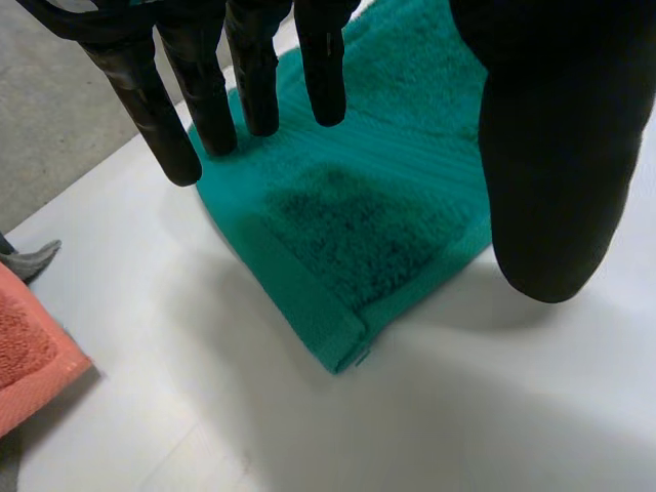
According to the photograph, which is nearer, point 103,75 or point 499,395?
point 499,395

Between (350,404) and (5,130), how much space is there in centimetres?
59.4

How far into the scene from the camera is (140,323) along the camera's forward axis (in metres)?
0.19

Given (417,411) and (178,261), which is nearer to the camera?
(417,411)

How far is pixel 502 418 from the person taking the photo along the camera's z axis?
0.319ft

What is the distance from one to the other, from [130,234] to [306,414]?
0.726ft

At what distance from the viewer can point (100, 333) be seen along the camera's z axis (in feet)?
0.65

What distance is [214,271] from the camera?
0.19 metres

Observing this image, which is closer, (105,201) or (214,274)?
(214,274)

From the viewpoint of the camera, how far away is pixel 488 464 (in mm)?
91

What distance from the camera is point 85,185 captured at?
0.50 metres

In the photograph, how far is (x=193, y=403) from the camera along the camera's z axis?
0.14 metres

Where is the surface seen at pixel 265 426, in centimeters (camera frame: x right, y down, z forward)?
(-1.9, 5.3, 11.9)

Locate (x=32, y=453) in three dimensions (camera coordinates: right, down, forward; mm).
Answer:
(-114, 78, 153)

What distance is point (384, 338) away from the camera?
126 millimetres

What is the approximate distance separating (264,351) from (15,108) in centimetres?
55.8

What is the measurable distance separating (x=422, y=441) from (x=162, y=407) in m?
0.09

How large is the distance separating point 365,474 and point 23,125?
0.61 metres

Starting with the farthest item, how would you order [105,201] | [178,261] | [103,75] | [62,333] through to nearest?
1. [103,75]
2. [105,201]
3. [178,261]
4. [62,333]

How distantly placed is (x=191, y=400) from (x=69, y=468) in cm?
5.0

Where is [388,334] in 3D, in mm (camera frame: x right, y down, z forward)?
(19, 27, 127)

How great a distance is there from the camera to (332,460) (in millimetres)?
103

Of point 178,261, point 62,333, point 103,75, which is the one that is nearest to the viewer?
point 62,333
